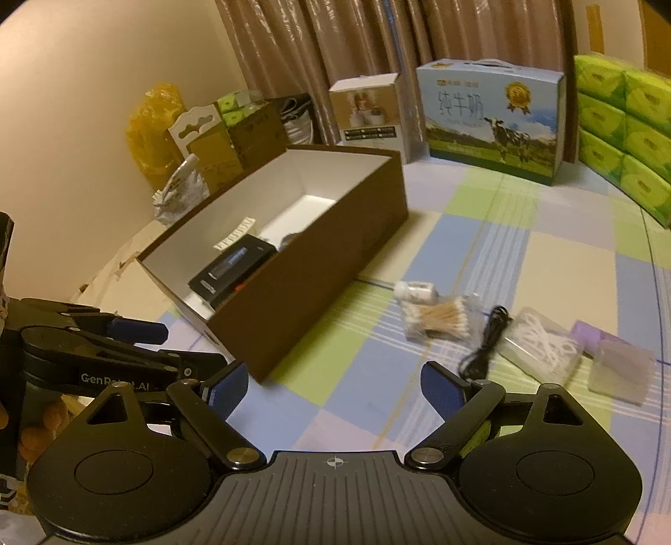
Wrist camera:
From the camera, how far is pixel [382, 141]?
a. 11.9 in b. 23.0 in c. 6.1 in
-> b
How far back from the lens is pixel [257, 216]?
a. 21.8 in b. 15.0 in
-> a
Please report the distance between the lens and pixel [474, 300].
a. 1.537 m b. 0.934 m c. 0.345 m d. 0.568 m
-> c
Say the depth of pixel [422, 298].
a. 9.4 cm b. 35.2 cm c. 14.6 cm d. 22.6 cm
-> b
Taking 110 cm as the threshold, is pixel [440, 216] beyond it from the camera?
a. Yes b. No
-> b
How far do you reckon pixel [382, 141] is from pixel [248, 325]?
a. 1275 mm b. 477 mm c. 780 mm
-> b
